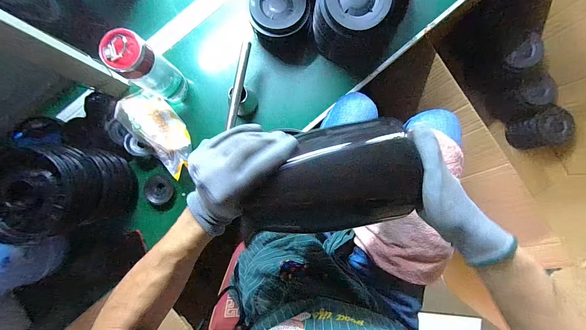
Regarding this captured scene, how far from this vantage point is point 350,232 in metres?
0.536

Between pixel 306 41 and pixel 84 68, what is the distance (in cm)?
42.7

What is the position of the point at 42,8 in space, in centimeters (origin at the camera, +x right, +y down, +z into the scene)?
(-49.3, -30.6, 49.5)

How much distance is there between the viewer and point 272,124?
54.2cm

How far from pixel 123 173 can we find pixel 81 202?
0.298 feet

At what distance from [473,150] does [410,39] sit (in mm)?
304

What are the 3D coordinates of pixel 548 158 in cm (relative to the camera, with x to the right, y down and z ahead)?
(88.7, -2.1, 87.4)

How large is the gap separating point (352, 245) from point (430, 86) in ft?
1.408

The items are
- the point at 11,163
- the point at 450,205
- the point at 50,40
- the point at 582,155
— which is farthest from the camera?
the point at 582,155

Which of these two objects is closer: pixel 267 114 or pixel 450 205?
pixel 450 205

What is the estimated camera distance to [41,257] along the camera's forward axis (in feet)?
1.525

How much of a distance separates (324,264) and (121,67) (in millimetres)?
469

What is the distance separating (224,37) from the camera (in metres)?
0.553

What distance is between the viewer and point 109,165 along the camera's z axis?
0.481m

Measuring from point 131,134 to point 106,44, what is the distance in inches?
7.27

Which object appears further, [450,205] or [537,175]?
[537,175]

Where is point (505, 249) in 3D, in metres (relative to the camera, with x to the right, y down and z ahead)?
(0.204, 0.081, 0.242)

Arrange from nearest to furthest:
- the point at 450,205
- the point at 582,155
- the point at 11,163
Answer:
the point at 450,205 → the point at 11,163 → the point at 582,155

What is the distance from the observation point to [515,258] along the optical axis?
0.811 ft

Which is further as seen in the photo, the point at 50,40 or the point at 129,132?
the point at 129,132

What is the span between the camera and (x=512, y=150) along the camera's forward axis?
904 millimetres

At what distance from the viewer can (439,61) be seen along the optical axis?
591 millimetres

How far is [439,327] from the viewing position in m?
1.307
